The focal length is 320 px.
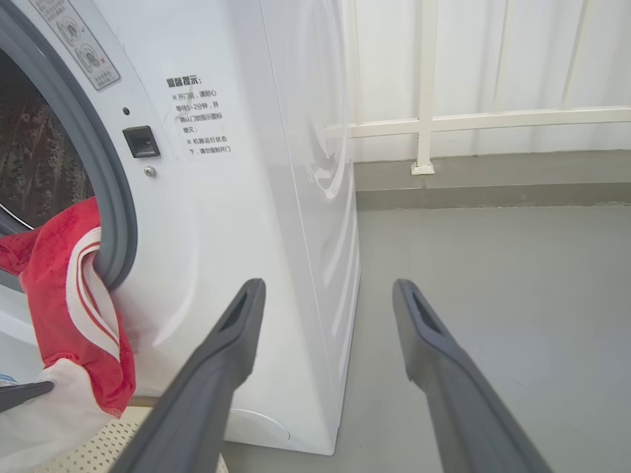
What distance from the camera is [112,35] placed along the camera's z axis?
197mm

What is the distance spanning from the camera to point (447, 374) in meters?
0.065

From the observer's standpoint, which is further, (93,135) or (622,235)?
(622,235)

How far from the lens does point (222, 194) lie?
225mm

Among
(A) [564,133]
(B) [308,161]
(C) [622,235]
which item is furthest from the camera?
(A) [564,133]

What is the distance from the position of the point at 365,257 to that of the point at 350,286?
0.914ft

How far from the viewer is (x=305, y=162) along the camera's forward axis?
294mm

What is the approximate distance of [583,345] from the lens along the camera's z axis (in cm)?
53.8

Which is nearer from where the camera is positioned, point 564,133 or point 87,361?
point 87,361

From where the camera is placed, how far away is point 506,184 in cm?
89.6

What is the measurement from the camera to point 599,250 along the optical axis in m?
0.729

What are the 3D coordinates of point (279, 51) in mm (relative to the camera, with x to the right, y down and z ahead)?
(-25, -131, 226)

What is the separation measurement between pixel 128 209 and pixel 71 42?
12.8 cm

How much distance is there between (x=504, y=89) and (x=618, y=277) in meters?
0.544

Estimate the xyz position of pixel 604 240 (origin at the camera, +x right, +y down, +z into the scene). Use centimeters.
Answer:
(70.5, 0.9, 75.5)

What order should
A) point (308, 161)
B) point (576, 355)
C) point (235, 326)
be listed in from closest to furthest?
point (235, 326), point (308, 161), point (576, 355)

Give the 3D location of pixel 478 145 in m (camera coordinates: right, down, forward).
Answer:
(0.514, -0.286, 0.997)

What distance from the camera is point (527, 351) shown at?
0.547 metres

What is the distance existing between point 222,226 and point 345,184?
0.317m

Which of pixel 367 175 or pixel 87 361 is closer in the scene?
pixel 87 361

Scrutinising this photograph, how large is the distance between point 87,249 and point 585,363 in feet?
2.380

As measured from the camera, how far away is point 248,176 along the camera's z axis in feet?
0.702

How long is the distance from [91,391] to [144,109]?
0.283 m
